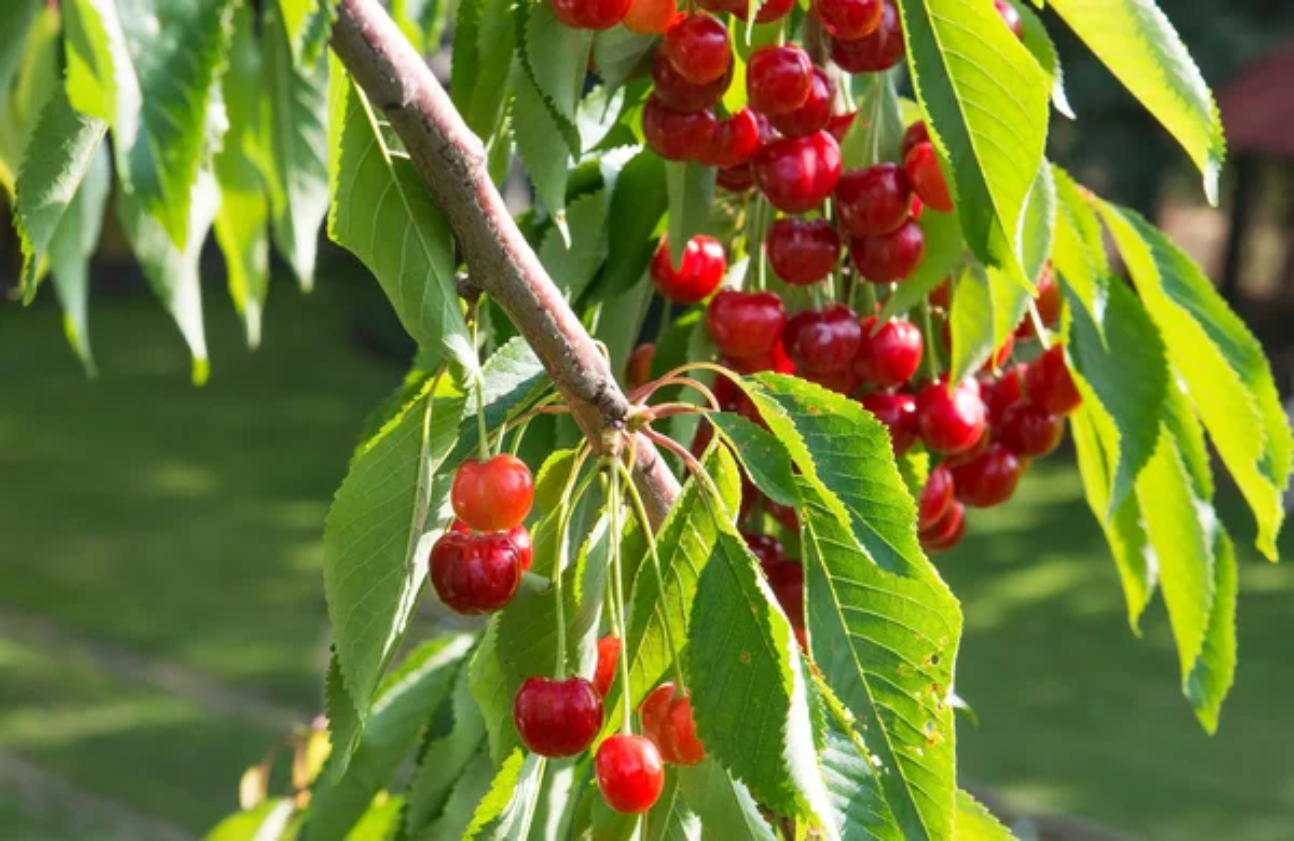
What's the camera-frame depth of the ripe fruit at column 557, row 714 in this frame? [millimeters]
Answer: 643
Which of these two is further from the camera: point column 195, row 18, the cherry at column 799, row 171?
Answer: cherry at column 799, row 171
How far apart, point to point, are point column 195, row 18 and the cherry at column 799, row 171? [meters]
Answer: 0.199
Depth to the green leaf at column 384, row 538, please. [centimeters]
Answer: 66.3
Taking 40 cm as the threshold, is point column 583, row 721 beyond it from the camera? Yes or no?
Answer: Yes.
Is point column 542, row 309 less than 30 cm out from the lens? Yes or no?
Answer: No.
